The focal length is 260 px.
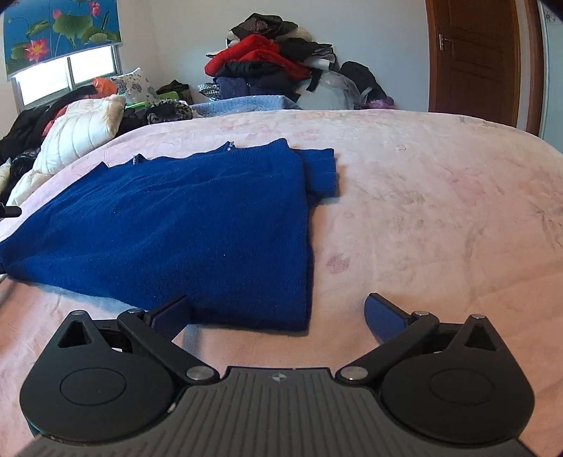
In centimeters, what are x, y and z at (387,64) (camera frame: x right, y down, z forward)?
(86.1, -135.5, 161.4)

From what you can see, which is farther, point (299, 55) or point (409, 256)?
point (299, 55)

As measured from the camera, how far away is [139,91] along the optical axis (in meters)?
1.740

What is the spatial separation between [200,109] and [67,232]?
0.781m

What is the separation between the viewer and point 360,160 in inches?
11.78

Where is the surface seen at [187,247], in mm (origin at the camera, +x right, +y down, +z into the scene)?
(-64, 8, 177)

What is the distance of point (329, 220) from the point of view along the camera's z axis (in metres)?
0.212

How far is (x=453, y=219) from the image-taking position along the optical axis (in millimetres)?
192

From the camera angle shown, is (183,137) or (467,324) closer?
(467,324)

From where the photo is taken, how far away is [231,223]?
0.192 m

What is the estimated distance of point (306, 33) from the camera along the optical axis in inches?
63.08

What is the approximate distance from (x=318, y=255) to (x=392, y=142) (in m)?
0.260

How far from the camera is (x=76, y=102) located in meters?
0.633

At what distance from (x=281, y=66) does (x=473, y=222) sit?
5.328ft

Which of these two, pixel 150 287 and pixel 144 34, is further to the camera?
pixel 144 34

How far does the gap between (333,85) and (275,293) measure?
5.701 feet

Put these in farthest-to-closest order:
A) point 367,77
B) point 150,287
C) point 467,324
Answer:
point 367,77
point 150,287
point 467,324

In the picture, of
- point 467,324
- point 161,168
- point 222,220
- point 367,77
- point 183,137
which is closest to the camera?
point 467,324

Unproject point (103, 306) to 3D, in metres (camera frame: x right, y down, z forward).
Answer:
(-0.123, 0.049, 0.150)

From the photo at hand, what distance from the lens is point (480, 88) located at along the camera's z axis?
137.3cm

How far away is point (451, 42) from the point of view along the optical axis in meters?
1.262

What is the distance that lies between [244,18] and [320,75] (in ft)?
3.303

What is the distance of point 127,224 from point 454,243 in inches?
10.90
